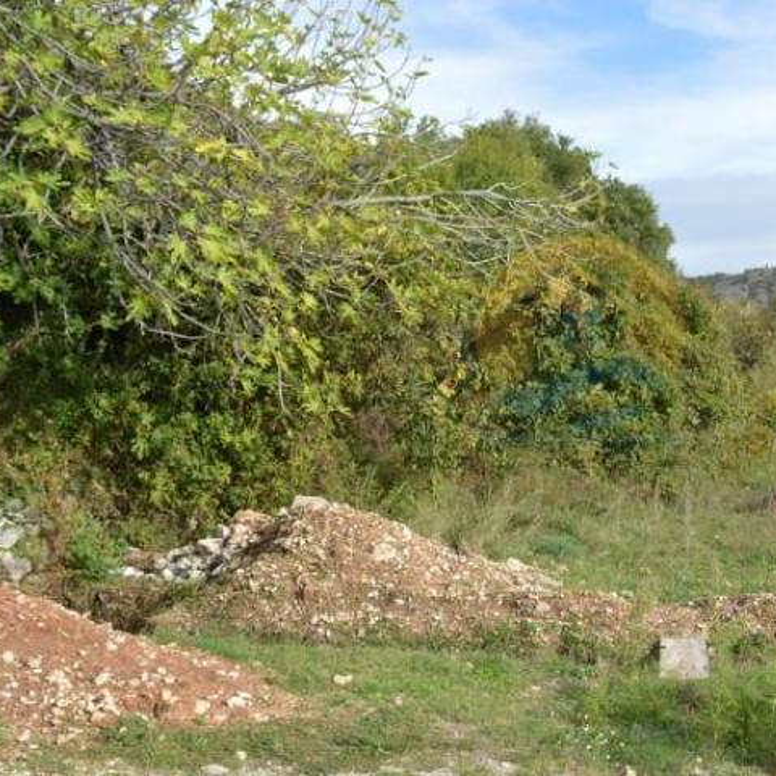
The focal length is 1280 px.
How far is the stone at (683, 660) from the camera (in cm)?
633.6
